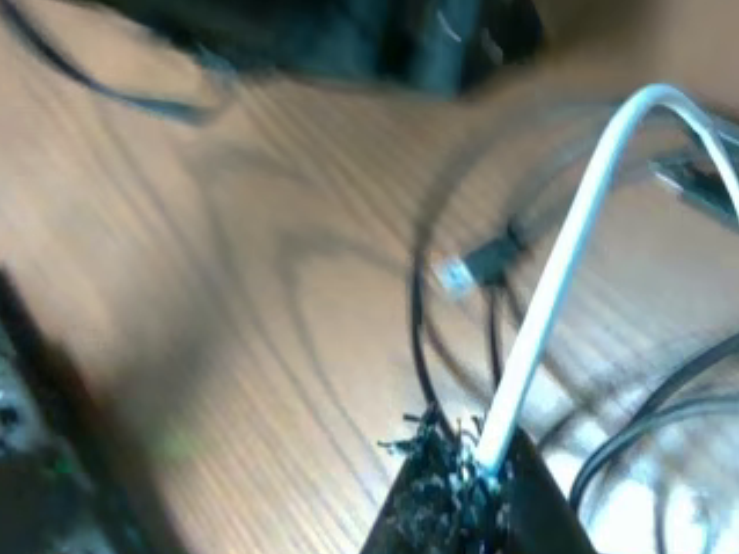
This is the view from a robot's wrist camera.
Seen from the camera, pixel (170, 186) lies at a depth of 0.454 metres.
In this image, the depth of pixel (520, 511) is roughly 0.072 metres.
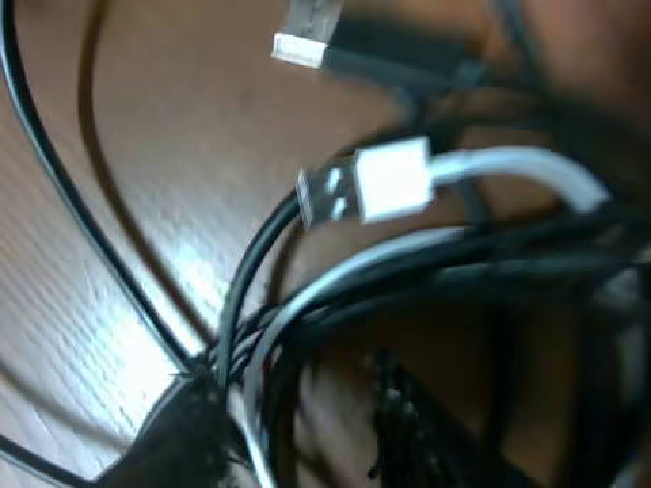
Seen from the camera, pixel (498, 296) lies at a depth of 0.103 metres.
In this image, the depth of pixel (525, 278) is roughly 0.102 metres.
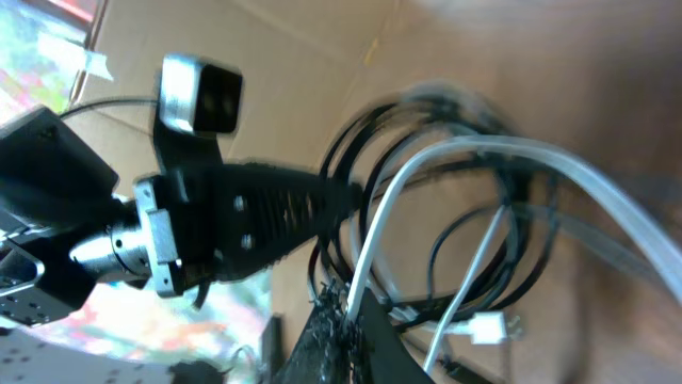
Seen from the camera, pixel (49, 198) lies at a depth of 0.198 metres.
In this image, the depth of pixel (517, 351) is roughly 0.222 metres.
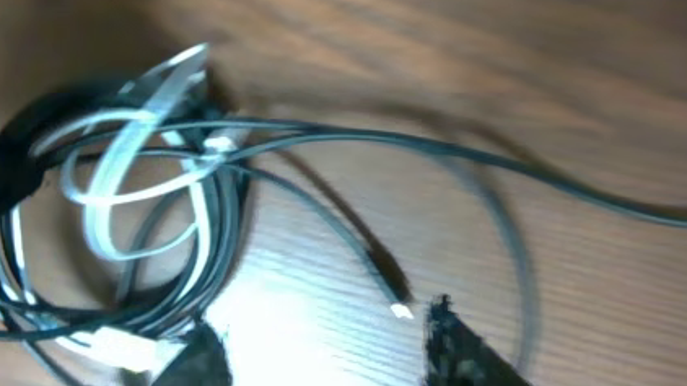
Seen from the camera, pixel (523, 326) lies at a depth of 0.238 metres.
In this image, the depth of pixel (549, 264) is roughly 0.236 metres.
